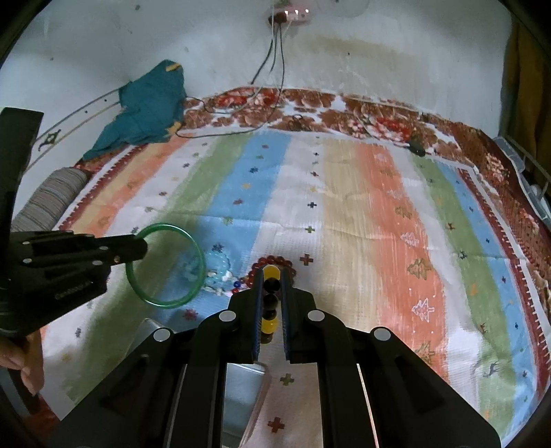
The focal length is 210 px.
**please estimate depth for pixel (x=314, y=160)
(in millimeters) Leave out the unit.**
500

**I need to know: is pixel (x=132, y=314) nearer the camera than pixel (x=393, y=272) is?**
Yes

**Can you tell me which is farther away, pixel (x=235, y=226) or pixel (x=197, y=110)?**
pixel (x=197, y=110)

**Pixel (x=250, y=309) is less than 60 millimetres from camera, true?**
No

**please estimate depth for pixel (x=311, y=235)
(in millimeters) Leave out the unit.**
332

